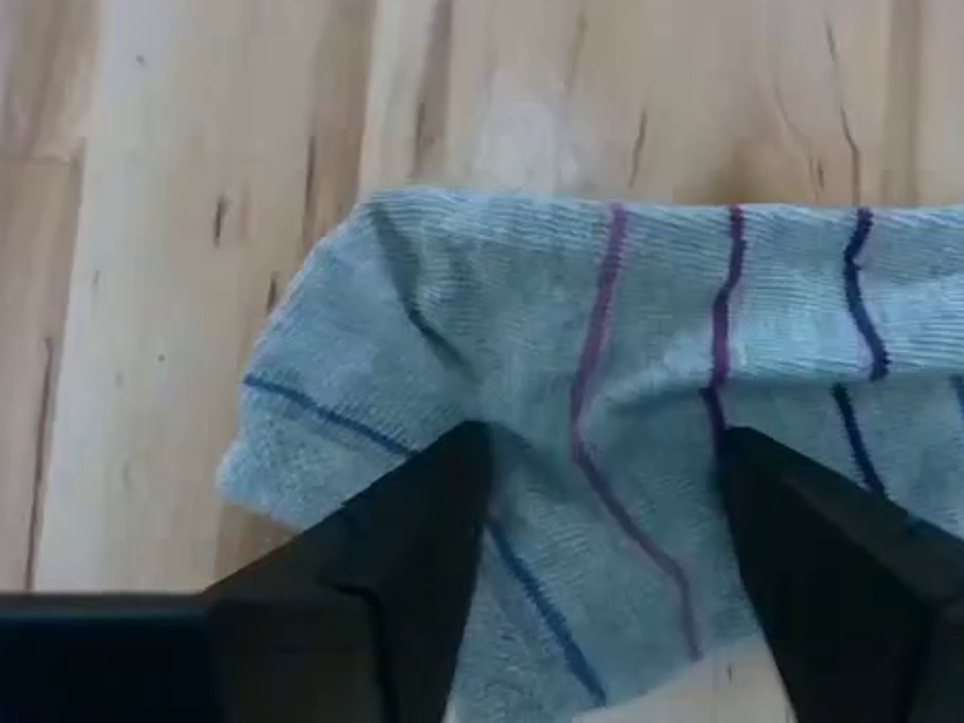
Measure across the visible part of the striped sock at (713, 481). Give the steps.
Actual size ≈ 7.1 cm
Opposite edges: (713, 206), (713, 654)
Size in the image = 654 - 206 = 448 px
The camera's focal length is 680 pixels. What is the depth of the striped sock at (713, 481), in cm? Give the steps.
Distance from the camera = focal length * actual size / size in the image = 680 * 7.1 / 448 = 10.8 cm
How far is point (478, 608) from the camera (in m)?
0.104
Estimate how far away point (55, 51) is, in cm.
10.3
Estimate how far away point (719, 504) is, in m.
0.107
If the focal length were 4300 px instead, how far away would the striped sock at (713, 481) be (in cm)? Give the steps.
Distance from the camera = focal length * actual size / size in the image = 4300 * 7.1 / 448 = 68.1 cm
